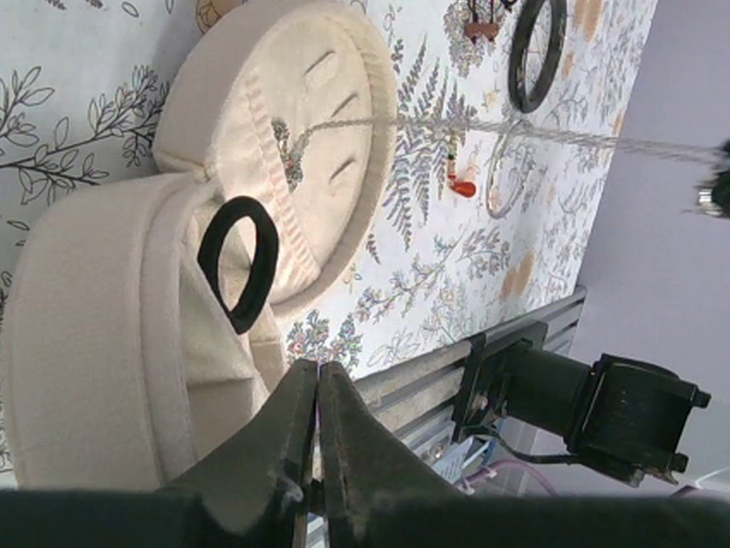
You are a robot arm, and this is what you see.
Could you estimate how far the point at (148, 474) is from the camera? Approximately 11.1cm.
Camera distance of the point at (6, 237)? Approximately 14.7cm.
What distance separates the point at (306, 60) from the point at (148, 474)? Approximately 13.4cm.
Find the real distance, not the image one, between the point at (576, 263) and the point at (505, 14). Approximately 43.8cm.
Is the point at (45, 100) less than 10cm out from the lens? Return a boolean. False
